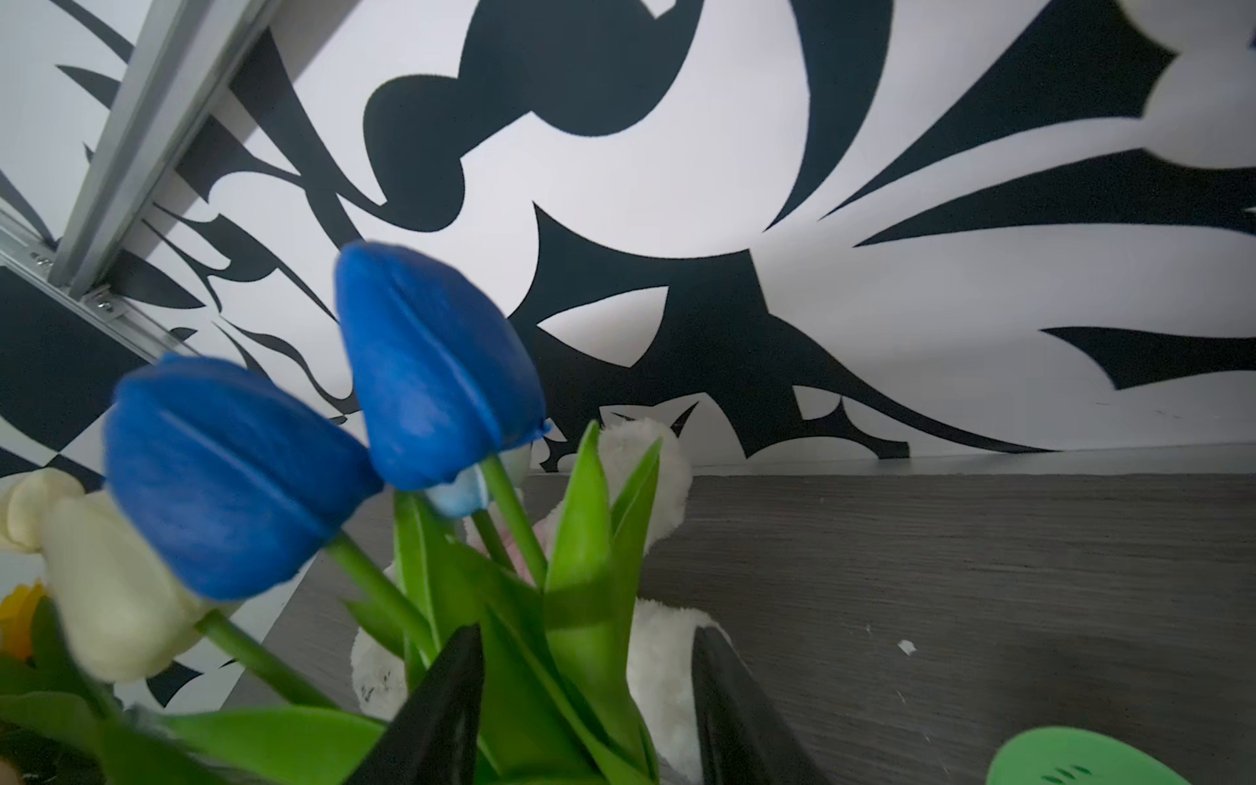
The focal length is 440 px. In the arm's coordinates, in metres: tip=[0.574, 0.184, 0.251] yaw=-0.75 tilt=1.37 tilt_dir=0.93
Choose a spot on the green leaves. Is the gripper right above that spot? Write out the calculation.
Green leaves: at (592, 578)
Spot straight below the gripper: below the image
Gap right in the image ~ 0.000 m
Gap up in the image ~ 0.011 m
Image right, in the arm's axes = (cos(yaw), sin(yaw)) = (cos(-0.75), sin(-0.75)) = (0.732, -0.682)
Image up, in the arm's axes = (-sin(yaw), cos(yaw)) = (0.682, 0.732)
Move = gap right * image right + gap up * image up = 0.000 * (0.732, -0.682) + 0.011 * (0.682, 0.732) = (0.008, 0.008) m
New position = tip + move = (0.574, 0.184) + (0.008, 0.008) = (0.582, 0.192) m
Length of the move = sqrt(0.008**2 + 0.008**2) = 0.011 m
Lined up (within 0.02 m)? 0.011 < 0.02, so yes
